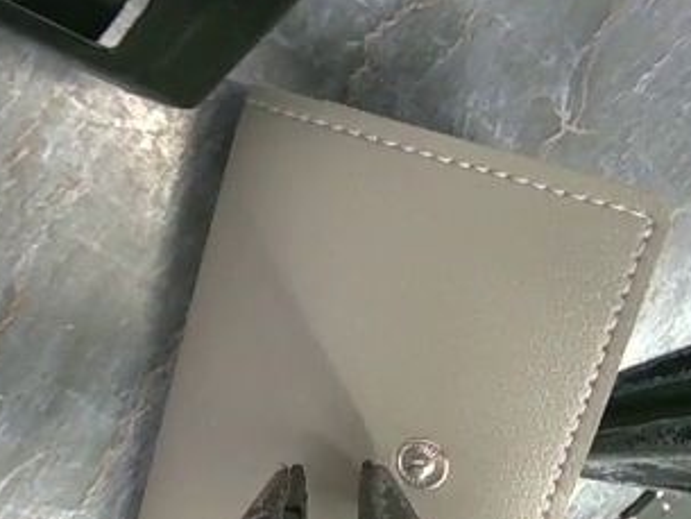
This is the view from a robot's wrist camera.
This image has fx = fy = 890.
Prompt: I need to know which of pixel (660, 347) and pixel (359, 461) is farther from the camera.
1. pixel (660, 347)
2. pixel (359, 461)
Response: 1. pixel (660, 347)

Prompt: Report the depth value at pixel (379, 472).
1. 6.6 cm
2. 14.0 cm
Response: 2. 14.0 cm

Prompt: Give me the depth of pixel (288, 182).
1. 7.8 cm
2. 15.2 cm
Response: 2. 15.2 cm

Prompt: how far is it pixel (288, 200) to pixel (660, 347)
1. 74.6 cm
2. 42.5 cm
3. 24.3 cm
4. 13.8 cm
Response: 4. 13.8 cm

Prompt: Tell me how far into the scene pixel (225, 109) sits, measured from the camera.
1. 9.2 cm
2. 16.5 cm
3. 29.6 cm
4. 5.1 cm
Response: 2. 16.5 cm

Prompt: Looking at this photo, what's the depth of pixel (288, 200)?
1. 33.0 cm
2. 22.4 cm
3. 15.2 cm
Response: 3. 15.2 cm

